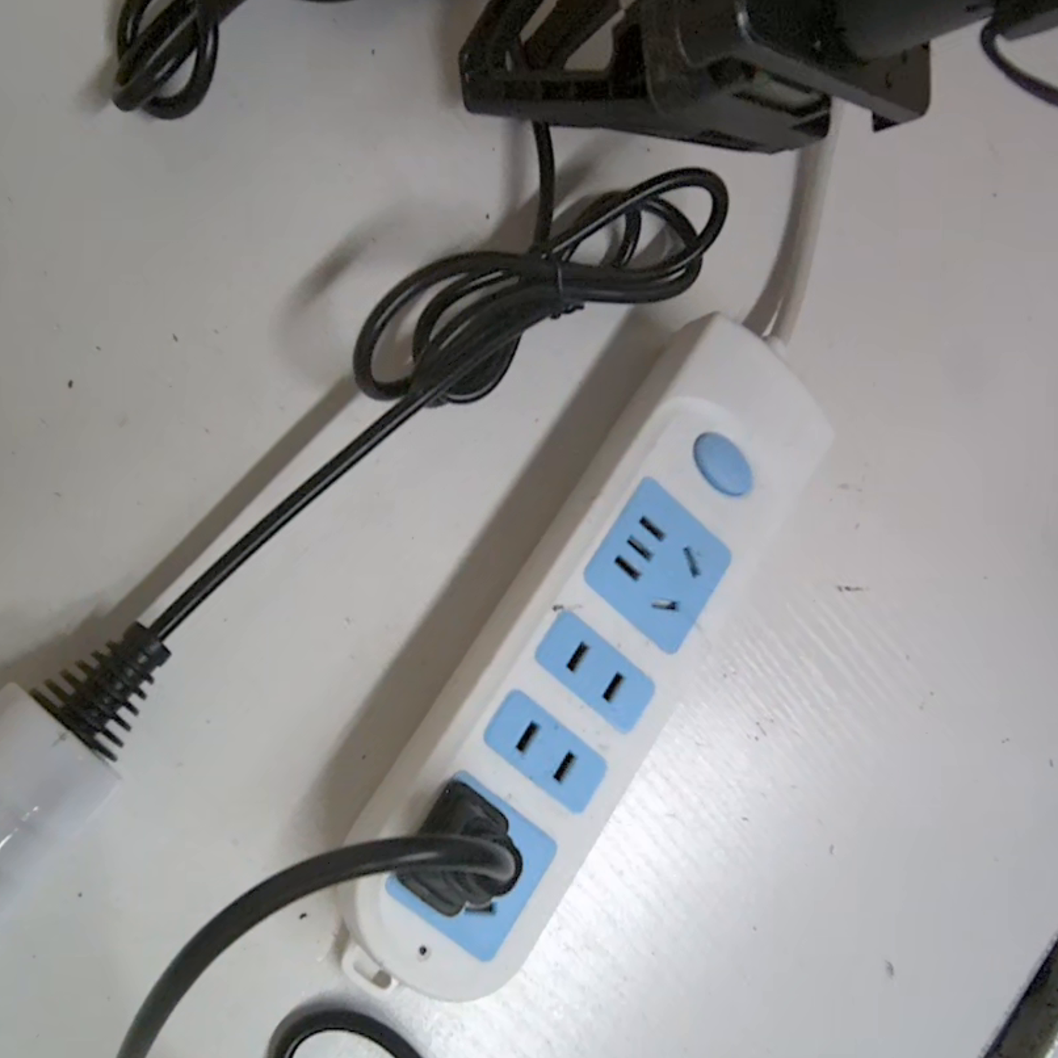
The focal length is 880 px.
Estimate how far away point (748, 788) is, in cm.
27.5
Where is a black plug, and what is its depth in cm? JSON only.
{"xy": [457, 893], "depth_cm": 20.7}
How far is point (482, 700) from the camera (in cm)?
22.0
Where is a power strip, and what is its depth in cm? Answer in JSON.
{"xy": [571, 679], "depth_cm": 22.7}
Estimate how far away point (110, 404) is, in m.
0.221
